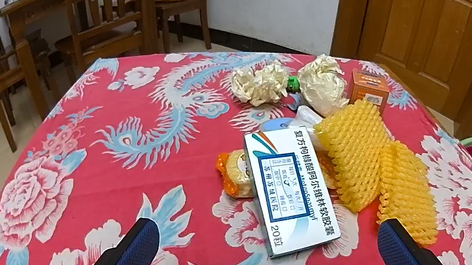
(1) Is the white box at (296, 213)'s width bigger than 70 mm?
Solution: No.
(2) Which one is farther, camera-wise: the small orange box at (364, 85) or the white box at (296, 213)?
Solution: small orange box
